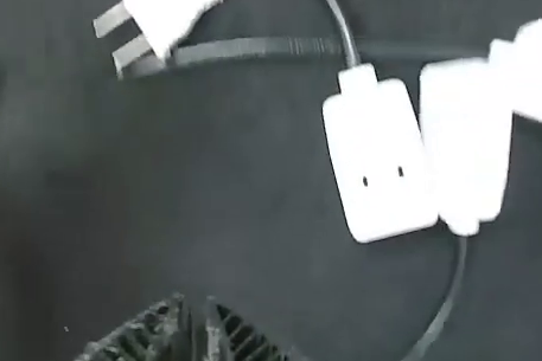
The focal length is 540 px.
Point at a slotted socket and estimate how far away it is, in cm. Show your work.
Position in the image: (377, 169)
Edges: (354, 67), (398, 234)
Apparent size = √((398 - 354)² + (234 - 67)²) = 173 px
Actual size ≈ 5.9 cm
Distance = focal length · actual size / apparent size = 540 · 5.9 / 173 = 18.4 cm
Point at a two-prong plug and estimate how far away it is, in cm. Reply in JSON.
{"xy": [170, 4], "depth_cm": 18.2}
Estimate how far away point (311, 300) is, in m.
0.223
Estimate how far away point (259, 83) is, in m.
0.197
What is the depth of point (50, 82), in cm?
20.5
